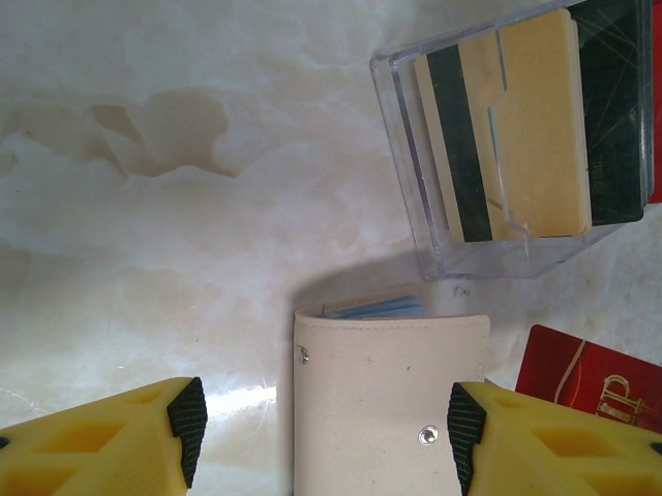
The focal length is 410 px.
The spot at pixel (468, 21) sits deeper in the scene than the spot at pixel (542, 382), by 3 cm.
The spot at pixel (377, 380) sits deeper in the scene than the spot at pixel (212, 87), by 3 cm.
The photo places the red card located at (578, 372) at a depth of 15 cm.
The spot at pixel (613, 383) is at a depth of 15 cm.
The spot at pixel (633, 372) lies at roughly 15 cm from the camera.
Taking depth into account, the spot at pixel (330, 459) and the red card located at (578, 372) are 10 cm apart.
